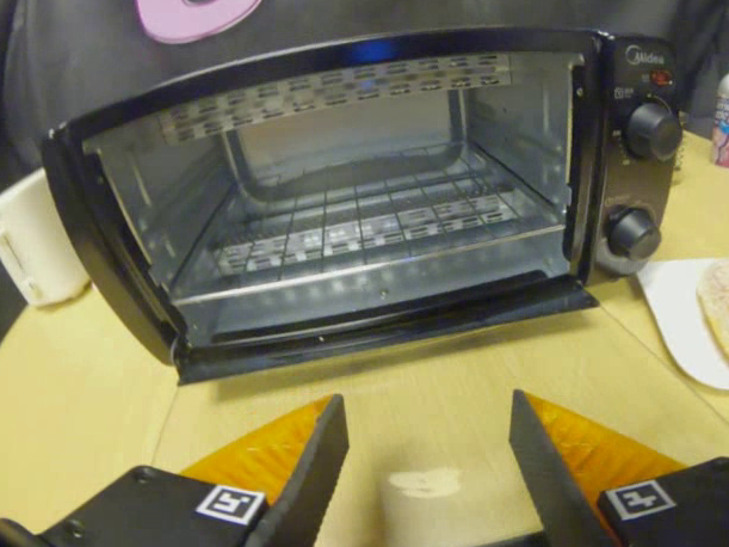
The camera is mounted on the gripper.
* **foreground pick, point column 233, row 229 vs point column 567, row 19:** point column 233, row 229
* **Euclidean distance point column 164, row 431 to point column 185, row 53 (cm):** 63.8
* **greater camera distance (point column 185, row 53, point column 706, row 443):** point column 185, row 53
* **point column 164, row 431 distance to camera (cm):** 21.2
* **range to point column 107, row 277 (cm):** 18.1
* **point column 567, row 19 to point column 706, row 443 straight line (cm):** 72.9
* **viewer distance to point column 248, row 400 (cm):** 22.8
